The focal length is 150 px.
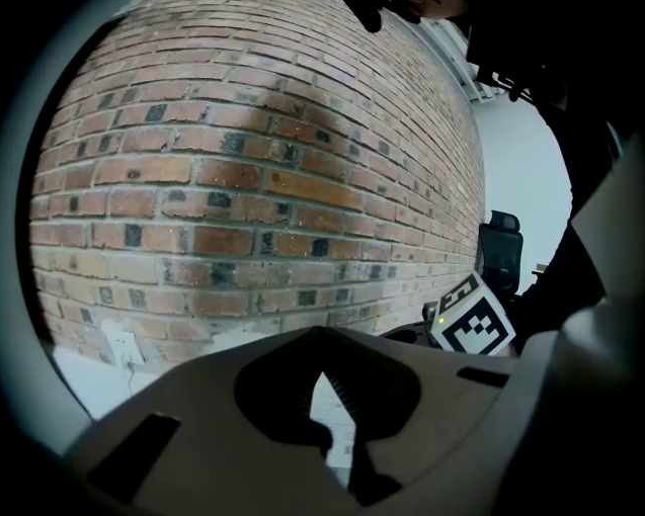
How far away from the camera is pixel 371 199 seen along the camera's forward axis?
1.203 ft

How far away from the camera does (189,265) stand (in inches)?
8.54

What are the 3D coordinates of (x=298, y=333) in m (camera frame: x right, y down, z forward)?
(-0.016, 0.050, 0.094)

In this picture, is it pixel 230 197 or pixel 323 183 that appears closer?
pixel 230 197

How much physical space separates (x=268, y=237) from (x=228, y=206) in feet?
0.295

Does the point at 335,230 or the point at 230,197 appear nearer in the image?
the point at 230,197

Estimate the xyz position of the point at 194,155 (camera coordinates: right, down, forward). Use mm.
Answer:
(-218, -176, 184)

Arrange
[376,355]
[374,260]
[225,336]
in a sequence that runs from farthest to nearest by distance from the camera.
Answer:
[374,260] > [225,336] > [376,355]

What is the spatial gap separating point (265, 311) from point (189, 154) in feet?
1.081

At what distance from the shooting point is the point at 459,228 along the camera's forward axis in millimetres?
701

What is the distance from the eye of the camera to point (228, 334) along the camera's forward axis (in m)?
0.266

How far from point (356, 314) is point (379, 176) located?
1.261 feet

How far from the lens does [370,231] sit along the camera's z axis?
0.382m

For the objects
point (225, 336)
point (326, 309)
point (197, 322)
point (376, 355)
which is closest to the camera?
point (376, 355)

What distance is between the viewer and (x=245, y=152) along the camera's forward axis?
22.3cm

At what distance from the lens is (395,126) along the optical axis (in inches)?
14.46

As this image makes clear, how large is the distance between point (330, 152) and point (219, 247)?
297 mm

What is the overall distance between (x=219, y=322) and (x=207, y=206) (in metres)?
0.218

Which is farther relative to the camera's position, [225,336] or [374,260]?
[374,260]

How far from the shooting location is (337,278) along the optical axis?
0.362 m

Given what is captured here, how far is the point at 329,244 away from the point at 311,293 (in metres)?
0.118

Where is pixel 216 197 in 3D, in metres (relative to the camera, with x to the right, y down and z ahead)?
(-0.181, -0.102, 0.218)

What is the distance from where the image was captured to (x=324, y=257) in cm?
33.5
